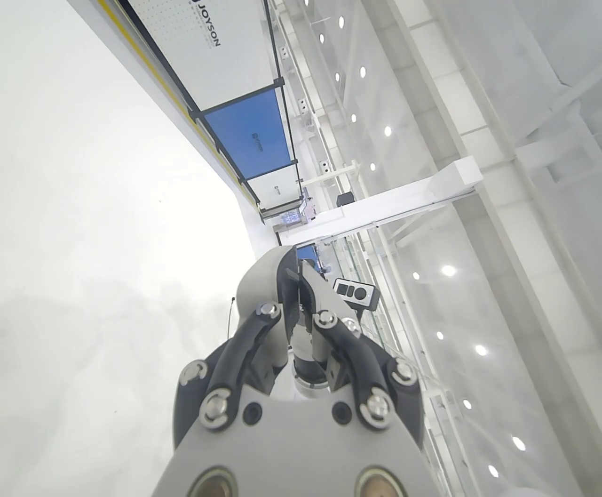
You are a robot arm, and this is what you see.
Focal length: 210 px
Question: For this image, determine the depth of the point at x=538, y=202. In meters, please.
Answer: 2.477 m

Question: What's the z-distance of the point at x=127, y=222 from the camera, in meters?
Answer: 0.227 m

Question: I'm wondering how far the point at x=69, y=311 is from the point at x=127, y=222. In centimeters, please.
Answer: 10.9 cm

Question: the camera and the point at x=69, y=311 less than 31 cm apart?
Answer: yes

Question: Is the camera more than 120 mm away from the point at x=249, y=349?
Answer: no

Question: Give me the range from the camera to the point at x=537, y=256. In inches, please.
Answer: 97.3 in

